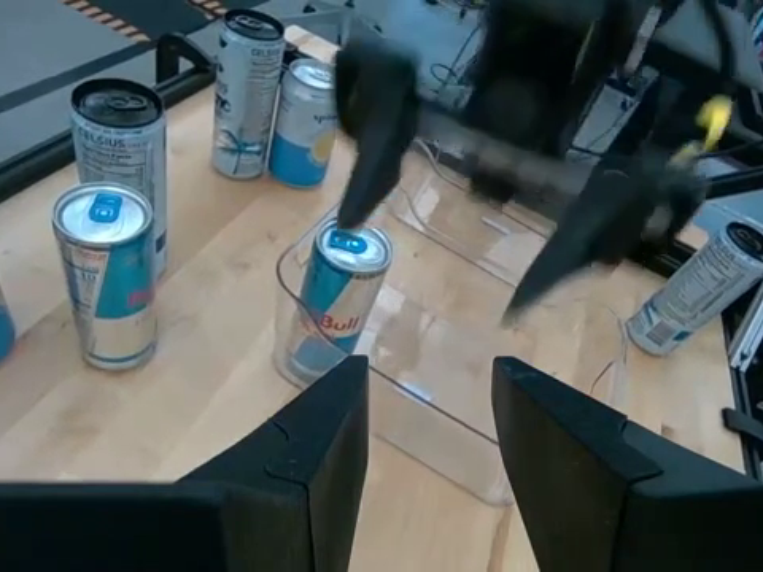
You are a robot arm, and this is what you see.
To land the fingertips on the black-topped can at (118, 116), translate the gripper 185 millimeters left, 49 millimeters up and 246 millimeters forward.
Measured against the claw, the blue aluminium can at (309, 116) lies left.
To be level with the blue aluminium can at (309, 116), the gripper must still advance 438 millimeters.
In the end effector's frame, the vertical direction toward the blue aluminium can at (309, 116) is up.
